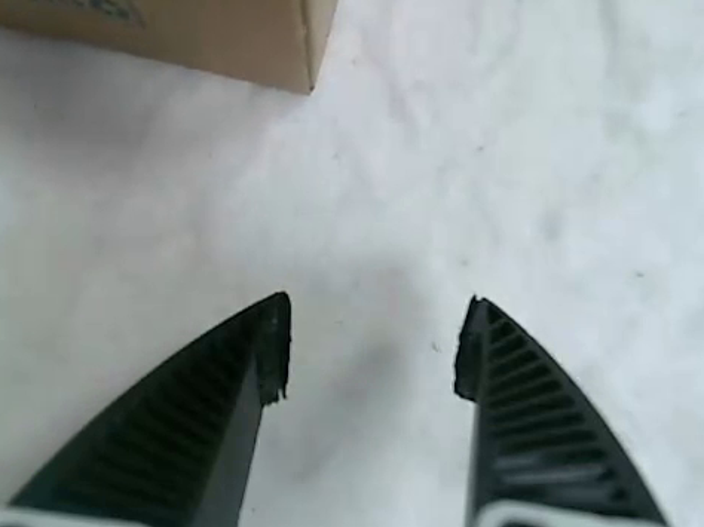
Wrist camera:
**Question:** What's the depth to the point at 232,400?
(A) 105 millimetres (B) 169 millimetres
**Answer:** (A) 105 millimetres

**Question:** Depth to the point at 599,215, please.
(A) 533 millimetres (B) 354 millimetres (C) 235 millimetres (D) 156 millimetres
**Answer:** (D) 156 millimetres

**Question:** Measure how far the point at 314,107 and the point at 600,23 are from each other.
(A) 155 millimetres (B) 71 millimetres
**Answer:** (B) 71 millimetres

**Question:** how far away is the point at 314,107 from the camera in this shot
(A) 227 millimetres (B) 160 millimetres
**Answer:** (B) 160 millimetres

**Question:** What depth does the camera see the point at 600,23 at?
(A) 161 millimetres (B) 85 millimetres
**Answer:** (A) 161 millimetres

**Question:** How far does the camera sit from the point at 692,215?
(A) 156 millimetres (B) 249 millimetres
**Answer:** (A) 156 millimetres

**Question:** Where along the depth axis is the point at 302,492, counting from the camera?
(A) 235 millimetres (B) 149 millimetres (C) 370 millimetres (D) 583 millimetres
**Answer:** (B) 149 millimetres

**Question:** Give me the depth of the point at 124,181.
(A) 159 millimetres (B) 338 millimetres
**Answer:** (A) 159 millimetres

